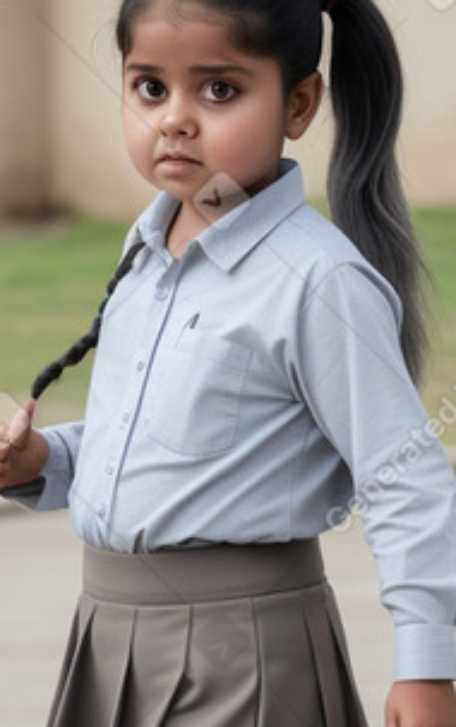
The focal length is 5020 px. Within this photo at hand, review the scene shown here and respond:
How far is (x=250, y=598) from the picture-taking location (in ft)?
19.3

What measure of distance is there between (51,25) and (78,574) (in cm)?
2211

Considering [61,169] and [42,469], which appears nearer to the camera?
[42,469]

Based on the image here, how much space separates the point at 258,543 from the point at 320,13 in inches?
26.7

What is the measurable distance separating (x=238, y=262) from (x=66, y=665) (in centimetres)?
57

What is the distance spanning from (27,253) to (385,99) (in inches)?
1088

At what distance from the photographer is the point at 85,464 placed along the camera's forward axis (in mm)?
6152

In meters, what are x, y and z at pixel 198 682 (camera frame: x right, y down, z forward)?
(-0.04, 0.37, 5.85)

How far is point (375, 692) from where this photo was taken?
12603 mm

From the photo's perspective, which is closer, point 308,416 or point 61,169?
point 308,416

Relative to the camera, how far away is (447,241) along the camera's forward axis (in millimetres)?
32235

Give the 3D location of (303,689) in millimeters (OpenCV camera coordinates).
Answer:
(89, 385, 5904)

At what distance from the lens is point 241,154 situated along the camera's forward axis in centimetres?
590

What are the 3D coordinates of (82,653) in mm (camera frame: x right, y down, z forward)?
(-176, 352, 6074)

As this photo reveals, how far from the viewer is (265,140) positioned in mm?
5939

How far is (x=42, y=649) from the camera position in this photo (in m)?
13.5

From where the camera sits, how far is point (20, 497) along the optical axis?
6.60 meters

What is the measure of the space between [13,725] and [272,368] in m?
5.98

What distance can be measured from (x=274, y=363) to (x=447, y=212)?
27.8 meters

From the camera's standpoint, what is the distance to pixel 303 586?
5.99 metres

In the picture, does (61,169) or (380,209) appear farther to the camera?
(61,169)
